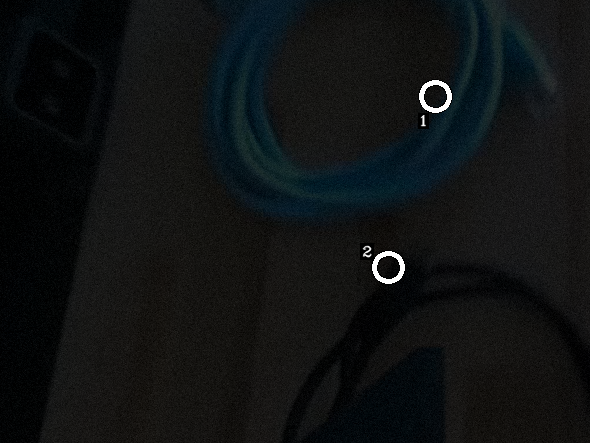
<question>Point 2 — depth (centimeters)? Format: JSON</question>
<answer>{"estimate_cm": 30.5}</answer>
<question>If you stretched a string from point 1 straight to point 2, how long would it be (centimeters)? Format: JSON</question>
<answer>{"estimate_cm": 7.8}</answer>
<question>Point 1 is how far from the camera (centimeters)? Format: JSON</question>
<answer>{"estimate_cm": 32.3}</answer>
